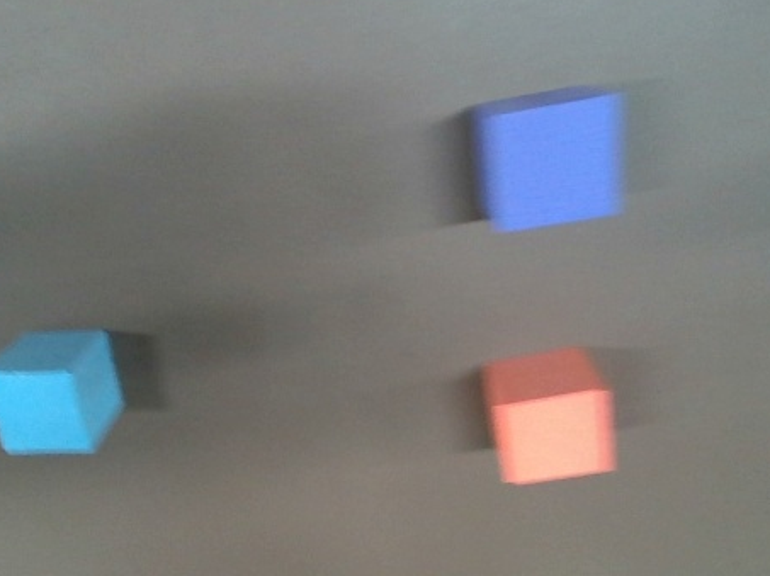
A box must be placed so both the blue block near (53, 396) and the orange block near (548, 400) are to its right in the image. Which one should it sit just beside, the blue block near (53, 396) or the orange block near (548, 400)?
1. the orange block 2. the blue block
2
A pointer held at the orange block near (548, 400) should indicate the blue block near (53, 396). Which way in the image does it aim horizontally, right or left?
1. right 2. left
2
